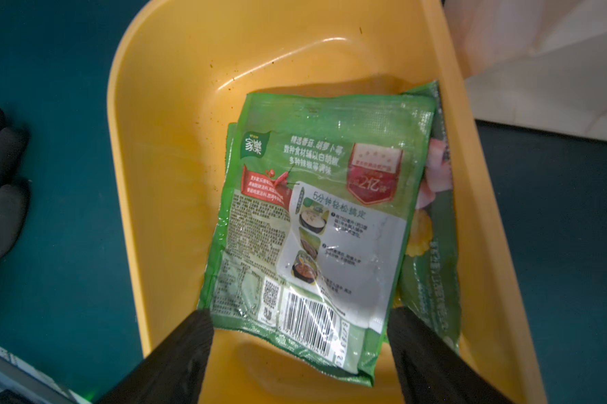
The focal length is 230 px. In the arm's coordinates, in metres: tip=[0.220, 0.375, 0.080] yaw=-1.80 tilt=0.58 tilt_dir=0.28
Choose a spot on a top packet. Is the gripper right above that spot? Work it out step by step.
Top packet: pixel (322, 227)
Where the gripper would land: (314, 298)
Offset right in the picture ≈ 0.005 m
Offset up in the picture ≈ 0.037 m
Picture right, in the arm's axes = (cos(yaw), sin(yaw)) = (cos(-1.80), sin(-1.80)) = (-0.227, -0.974)
Picture up, in the arm's axes = (-sin(yaw), cos(yaw)) = (0.974, -0.227)
Move = offset right · picture right + offset up · picture up = 0.005 · (-0.227, -0.974) + 0.037 · (0.974, -0.227) = (0.035, -0.013) m
Goal = tip + move = (0.220, 0.375) + (0.035, -0.013) = (0.255, 0.362) m
Distance to move = √(0.035² + (-0.013)²) = 0.037 m
Lined up (within 0.02 m)? 0.037 ≥ 0.02, so no
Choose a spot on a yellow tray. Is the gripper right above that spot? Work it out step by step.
Yellow tray: pixel (166, 106)
Where the gripper would land: (314, 298)
Offset right in the picture ≈ -0.103 m
Offset up in the picture ≈ 0.110 m
Picture right, in the arm's axes = (cos(yaw), sin(yaw)) = (cos(-1.80), sin(-1.80)) = (-0.227, -0.974)
Picture up, in the arm's axes = (-sin(yaw), cos(yaw)) = (0.974, -0.227)
Move = offset right · picture right + offset up · picture up = -0.103 · (-0.227, -0.974) + 0.110 · (0.974, -0.227) = (0.131, 0.075) m
Goal = tip + move = (0.220, 0.375) + (0.131, 0.075) = (0.351, 0.450) m
Distance to move = √(0.131² + 0.075²) = 0.151 m
Lined up (within 0.02 m)? 0.151 ≥ 0.02, so no
